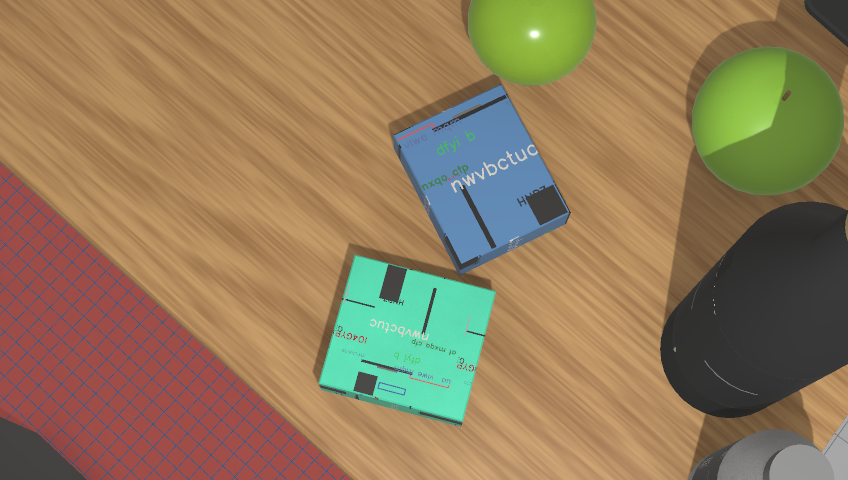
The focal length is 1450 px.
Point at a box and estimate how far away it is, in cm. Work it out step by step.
Location: (480, 179)
Edges: (445, 110), (516, 247)
Span in pixels = √((516 − 445)² + (247 − 110)²) = 154 px
True span ≈ 8.9 cm
Distance from the camera = focal length × true span ÷ span in pixels = 1450 × 8.9 ÷ 154 = 83.8 cm
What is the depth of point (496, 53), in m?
0.820
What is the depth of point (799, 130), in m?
0.785
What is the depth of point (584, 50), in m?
0.827
